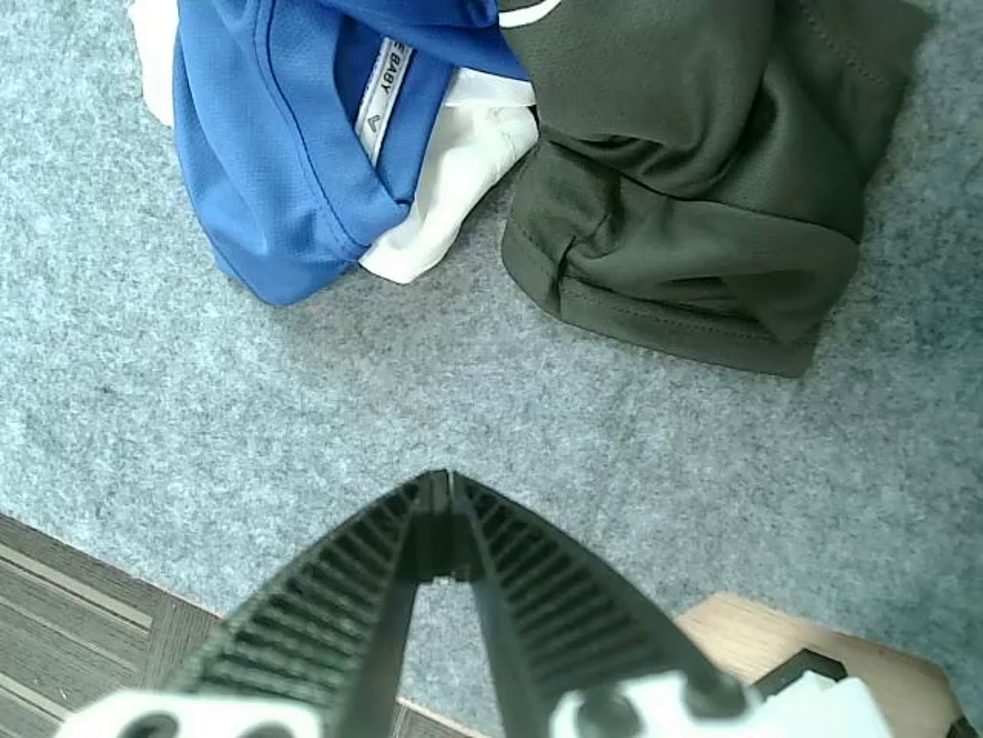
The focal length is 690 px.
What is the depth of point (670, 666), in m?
0.081
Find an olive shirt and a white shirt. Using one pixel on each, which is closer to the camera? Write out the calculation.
Olive shirt: pixel (708, 169), depth ≈ 20.6 cm
White shirt: pixel (447, 192), depth ≈ 23.5 cm
Compare the depths: 20.6 < 23.5
Answer: olive shirt
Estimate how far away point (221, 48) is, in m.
0.214
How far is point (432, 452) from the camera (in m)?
0.267
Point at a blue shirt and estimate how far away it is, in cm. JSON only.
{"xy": [294, 139], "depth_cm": 22.2}
